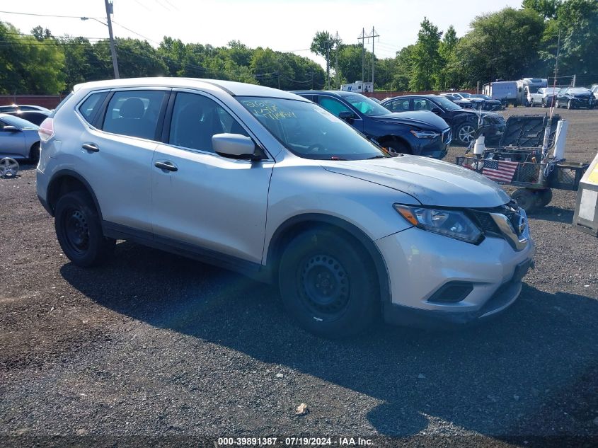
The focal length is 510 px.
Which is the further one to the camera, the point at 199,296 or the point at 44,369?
the point at 199,296

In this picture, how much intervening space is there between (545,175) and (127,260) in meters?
5.80

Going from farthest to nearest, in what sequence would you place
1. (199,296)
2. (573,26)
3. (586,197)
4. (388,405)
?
(573,26) → (586,197) → (199,296) → (388,405)

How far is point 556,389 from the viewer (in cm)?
315

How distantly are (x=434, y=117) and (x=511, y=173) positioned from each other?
12.8 ft

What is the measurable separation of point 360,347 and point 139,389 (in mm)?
1529

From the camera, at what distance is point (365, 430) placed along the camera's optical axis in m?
2.79

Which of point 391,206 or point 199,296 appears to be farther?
point 199,296

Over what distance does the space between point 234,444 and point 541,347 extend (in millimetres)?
2328

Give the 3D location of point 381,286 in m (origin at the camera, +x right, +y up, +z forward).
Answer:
(0.55, -0.42, 3.42)

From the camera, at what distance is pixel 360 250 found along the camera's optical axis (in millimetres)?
3518

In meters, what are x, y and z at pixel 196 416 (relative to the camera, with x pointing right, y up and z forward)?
(-0.58, -1.10, 2.92)

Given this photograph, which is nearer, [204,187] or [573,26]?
[204,187]

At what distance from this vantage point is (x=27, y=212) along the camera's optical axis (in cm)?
831

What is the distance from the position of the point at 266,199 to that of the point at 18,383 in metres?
2.04

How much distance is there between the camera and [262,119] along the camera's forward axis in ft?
13.8

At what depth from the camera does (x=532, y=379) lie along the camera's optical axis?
327 centimetres

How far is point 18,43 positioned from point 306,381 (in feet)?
216

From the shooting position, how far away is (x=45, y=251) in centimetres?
609

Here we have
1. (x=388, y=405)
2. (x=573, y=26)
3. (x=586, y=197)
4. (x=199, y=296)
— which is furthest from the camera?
(x=573, y=26)

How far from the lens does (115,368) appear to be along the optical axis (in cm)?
345

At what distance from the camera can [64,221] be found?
5328 millimetres

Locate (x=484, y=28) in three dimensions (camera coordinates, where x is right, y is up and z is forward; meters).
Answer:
(27.32, 28.78, 75.44)
